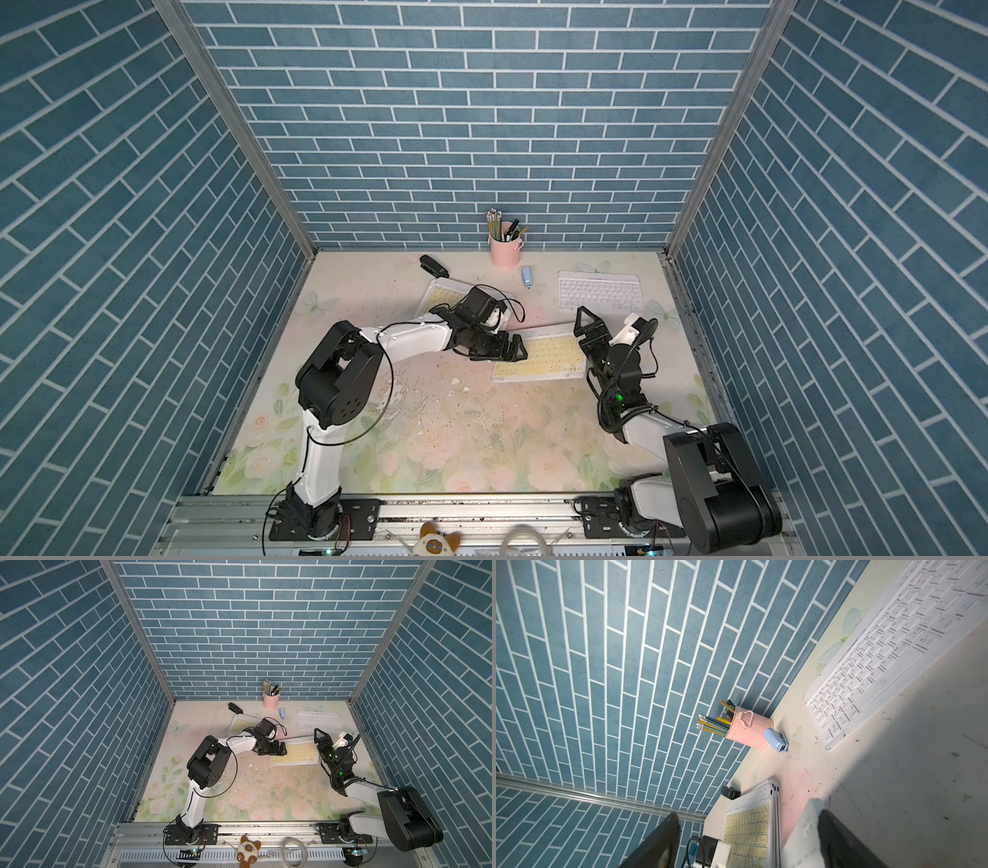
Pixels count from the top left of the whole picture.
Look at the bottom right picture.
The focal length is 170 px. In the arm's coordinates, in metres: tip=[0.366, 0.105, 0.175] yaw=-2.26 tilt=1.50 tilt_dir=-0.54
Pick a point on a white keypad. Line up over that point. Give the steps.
White keypad: pixel (895, 647)
Where the gripper would land: (938, 865)
Gap right in the image ~ 0.111 m, after correcting for the viewing angle (in raw pixels, the point is left of the landing spot)
Gap up in the image ~ 0.183 m
Image right, in the arm's axes = (cos(yaw), sin(yaw)) = (cos(-2.26), sin(-2.26)) = (-0.636, -0.772)
Image up, in the arm's axes = (-sin(yaw), cos(yaw)) = (0.772, -0.636)
Move = gap right * image right + gap up * image up = 0.111 * (-0.636, -0.772) + 0.183 * (0.772, -0.636) = (0.071, -0.202) m
Goal = tip + move = (0.366, 0.105) + (0.071, -0.202) = (0.437, -0.097) m
Length of the move = sqrt(0.071**2 + (-0.202)**2) = 0.214 m
Lined up before the move (within 0.02 m)? 0.214 >= 0.02, so no
